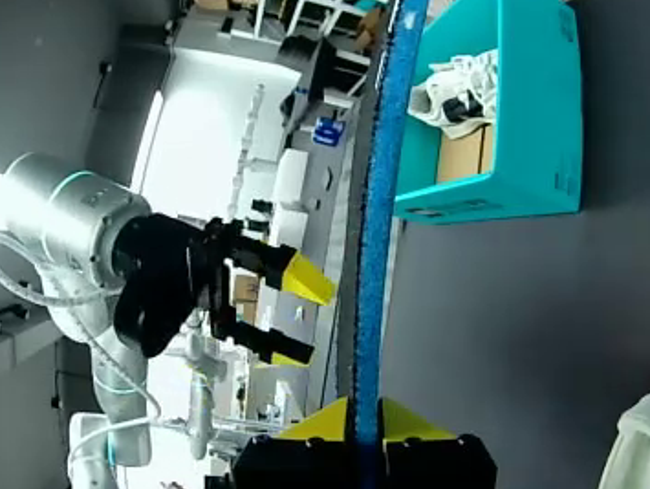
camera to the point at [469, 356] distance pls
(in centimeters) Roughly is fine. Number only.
53
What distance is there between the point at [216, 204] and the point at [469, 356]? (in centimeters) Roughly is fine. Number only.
444
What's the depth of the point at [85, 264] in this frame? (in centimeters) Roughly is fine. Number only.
29
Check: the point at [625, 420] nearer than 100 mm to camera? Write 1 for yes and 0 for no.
0
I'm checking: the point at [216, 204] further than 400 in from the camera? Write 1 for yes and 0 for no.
0
